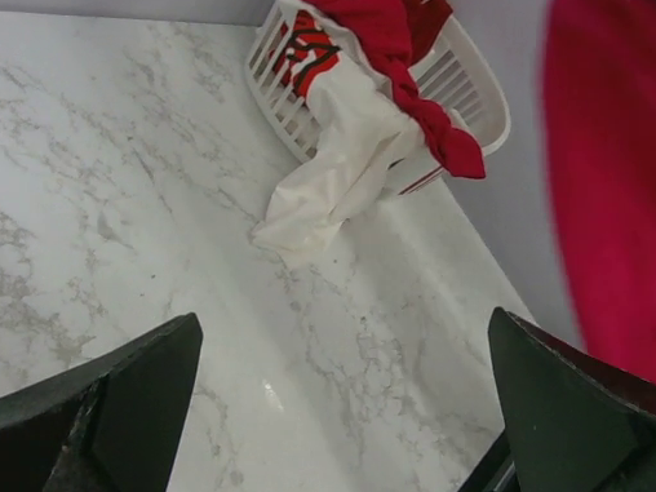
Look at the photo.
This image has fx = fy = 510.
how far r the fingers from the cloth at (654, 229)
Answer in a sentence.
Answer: Distance from the claw tips to the cloth at (654, 229) is estimated at 29.7cm.
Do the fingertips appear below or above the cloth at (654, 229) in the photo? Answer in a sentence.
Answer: The fingertips appear below the cloth at (654, 229) in the photo.
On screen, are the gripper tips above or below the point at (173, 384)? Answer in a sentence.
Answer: The gripper tips appear above the point at (173, 384) in the image.
